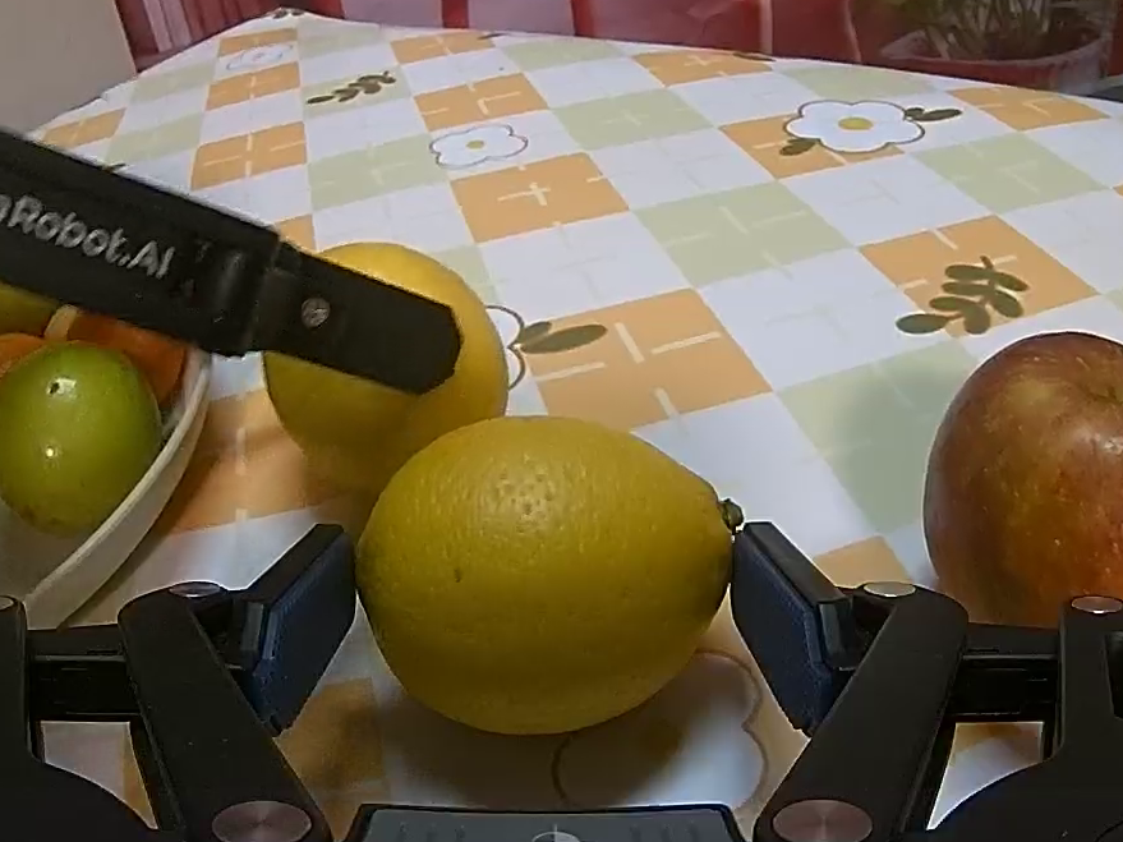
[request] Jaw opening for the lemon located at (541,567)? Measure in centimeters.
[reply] 4.9 cm
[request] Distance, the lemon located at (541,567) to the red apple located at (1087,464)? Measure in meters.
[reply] 0.084 m
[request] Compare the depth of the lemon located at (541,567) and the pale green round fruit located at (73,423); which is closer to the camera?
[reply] The lemon
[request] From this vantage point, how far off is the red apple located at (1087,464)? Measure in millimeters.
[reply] 127 mm
